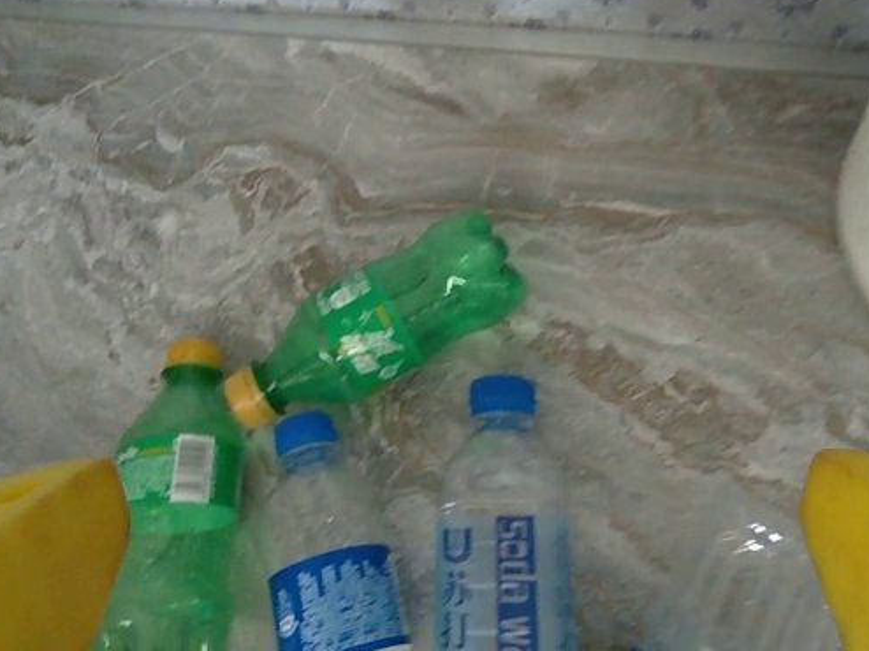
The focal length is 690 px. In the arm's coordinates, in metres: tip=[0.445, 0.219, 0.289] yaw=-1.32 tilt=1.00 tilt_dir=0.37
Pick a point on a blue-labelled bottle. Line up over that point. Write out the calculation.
Blue-labelled bottle: at (503, 588)
Spot straight below the gripper: (560, 588)
Offset right in the image ~ -0.022 m
Offset up in the image ~ -0.001 m
Image right, in the arm's axes = (cos(yaw), sin(yaw)) = (cos(-1.32), sin(-1.32)) = (0.248, -0.969)
Image up, in the arm's axes = (-sin(yaw), cos(yaw)) = (0.969, 0.248)
Move = offset right * image right + offset up * image up = -0.022 * (0.248, -0.969) + (-0.001) * (0.969, 0.248) = (-0.006, 0.021) m
Target = tip + move = (0.445, 0.219) + (-0.006, 0.021) = (0.439, 0.240) m
Distance to move = sqrt((-0.006)**2 + 0.021**2) = 0.022 m
Lined up before moving (within 0.02 m)? 0.022 >= 0.02, so no
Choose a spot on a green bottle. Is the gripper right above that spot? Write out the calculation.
Green bottle: at (363, 333)
Spot straight below the gripper: (560, 588)
Offset right in the image ~ -0.083 m
Offset up in the image ~ 0.110 m
Image right, in the arm's axes = (cos(yaw), sin(yaw)) = (cos(-1.32), sin(-1.32)) = (0.248, -0.969)
Image up, in the arm's axes = (-sin(yaw), cos(yaw)) = (0.969, 0.248)
Move = offset right * image right + offset up * image up = -0.083 * (0.248, -0.969) + 0.110 * (0.969, 0.248) = (0.086, 0.108) m
Target = tip + move = (0.445, 0.219) + (0.086, 0.108) = (0.531, 0.327) m
Distance to move = sqrt(0.086**2 + 0.108**2) = 0.138 m
Lined up (within 0.02 m)? 0.138 >= 0.02, so no
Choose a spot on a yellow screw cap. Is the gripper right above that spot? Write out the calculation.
Yellow screw cap: at (203, 352)
Spot straight below the gripper: (560, 588)
Offset right in the image ~ -0.183 m
Offset up in the image ~ 0.118 m
Image right, in the arm's axes = (cos(yaw), sin(yaw)) = (cos(-1.32), sin(-1.32)) = (0.248, -0.969)
Image up, in the arm's axes = (-sin(yaw), cos(yaw)) = (0.969, 0.248)
Move = offset right * image right + offset up * image up = -0.183 * (0.248, -0.969) + 0.118 * (0.969, 0.248) = (0.069, 0.207) m
Target = tip + move = (0.445, 0.219) + (0.069, 0.207) = (0.514, 0.426) m
Distance to move = sqrt(0.069**2 + 0.207**2) = 0.218 m
Lined up (within 0.02 m)? 0.218 >= 0.02, so no
